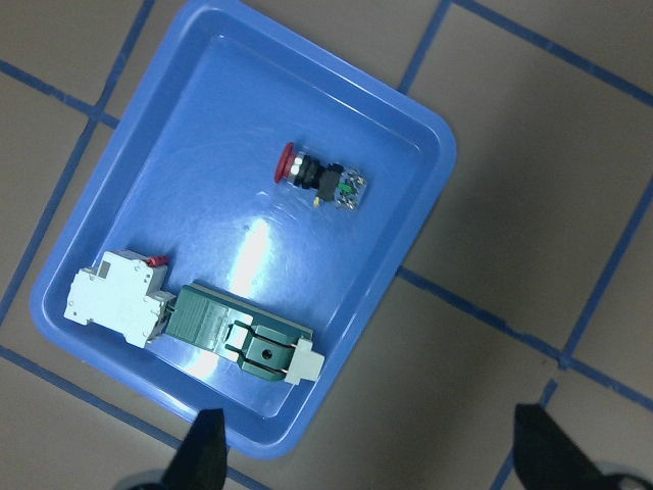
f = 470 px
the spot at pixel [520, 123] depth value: 42.7 cm
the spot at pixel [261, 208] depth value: 43.1 cm
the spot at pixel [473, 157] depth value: 42.8 cm
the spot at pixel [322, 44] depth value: 42.4 cm
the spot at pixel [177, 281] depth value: 43.2 cm
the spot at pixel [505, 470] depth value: 44.0 cm
